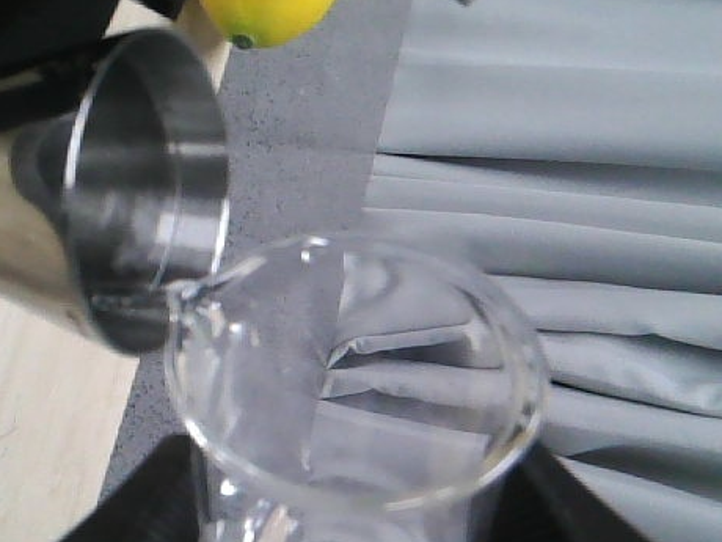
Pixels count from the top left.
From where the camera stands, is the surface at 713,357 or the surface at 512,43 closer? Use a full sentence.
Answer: Comparing the surface at 713,357 with the surface at 512,43, the nearer to the camera is the surface at 713,357.
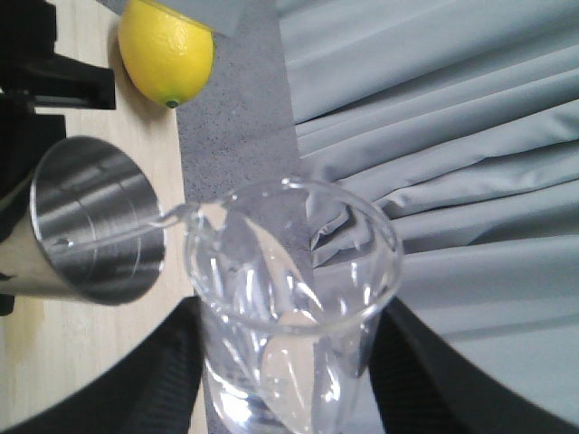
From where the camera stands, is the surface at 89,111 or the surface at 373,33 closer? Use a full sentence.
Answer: Comparing the surface at 89,111 with the surface at 373,33, the nearer to the camera is the surface at 89,111.
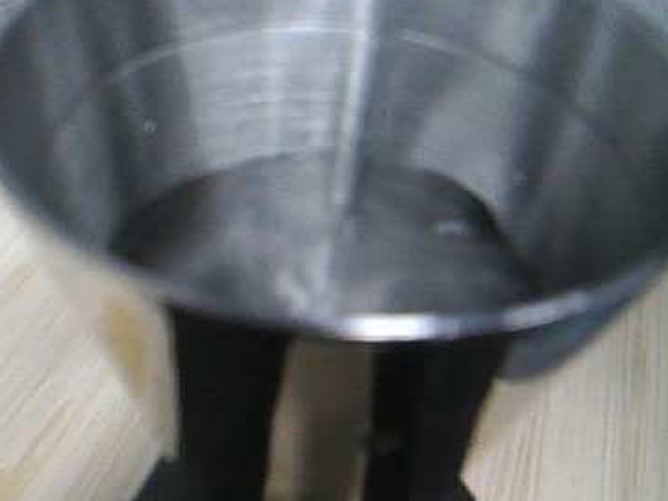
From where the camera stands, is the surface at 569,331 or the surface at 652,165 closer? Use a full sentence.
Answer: Comparing the surface at 569,331 with the surface at 652,165, the nearer to the camera is the surface at 569,331.
